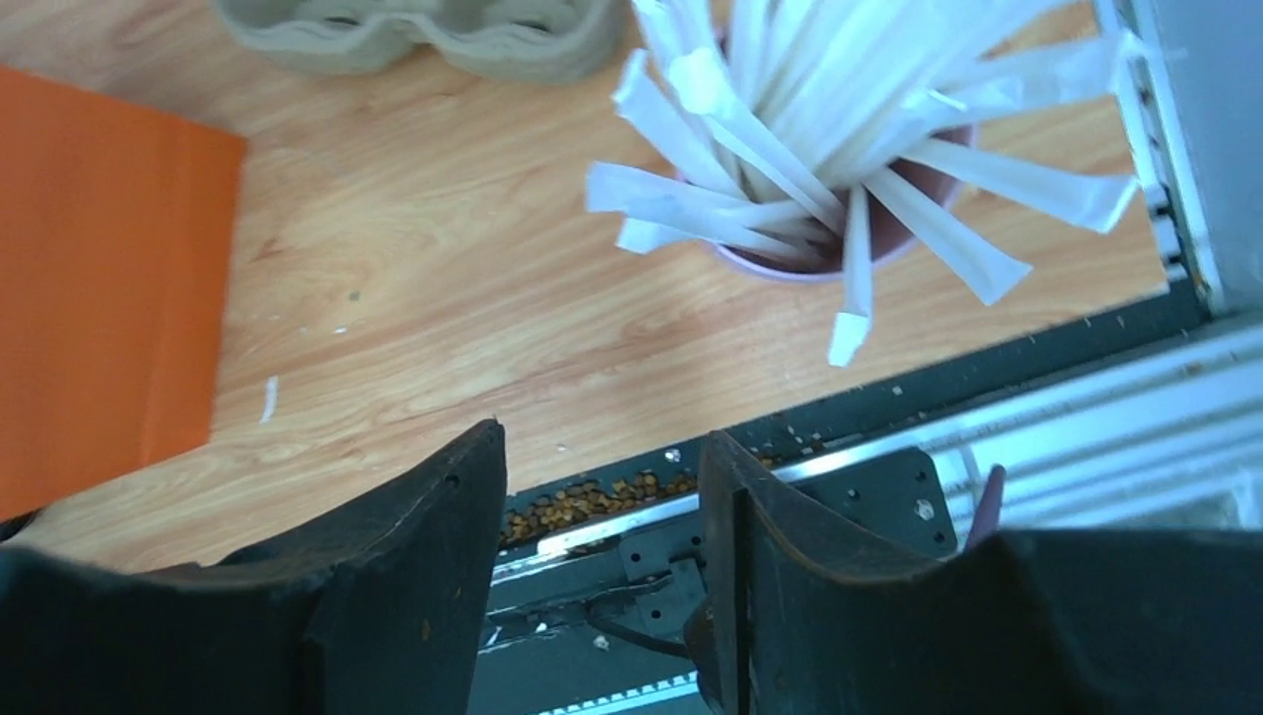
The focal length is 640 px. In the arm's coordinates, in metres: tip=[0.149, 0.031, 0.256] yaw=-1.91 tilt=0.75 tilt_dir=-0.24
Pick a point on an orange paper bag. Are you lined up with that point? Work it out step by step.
Orange paper bag: at (119, 178)
Where the gripper would land if it went straight down: (656, 329)
Offset right in the image: about -0.268 m
Offset up in the image: about 0.086 m
Image right, in the arm's axes = (cos(yaw), sin(yaw)) = (cos(-1.91), sin(-1.91)) = (-0.333, -0.943)
Image up, in the arm's axes = (-sin(yaw), cos(yaw)) = (0.943, -0.333)
Move = offset right * image right + offset up * image up = -0.268 * (-0.333, -0.943) + 0.086 * (0.943, -0.333) = (0.170, 0.224) m
Target = tip + move = (0.149, 0.031) + (0.170, 0.224) = (0.319, 0.255) m
Distance to move = sqrt(0.170^2 + 0.224^2) = 0.281 m
Lined up (within 0.02 m)? 0.281 >= 0.02, so no
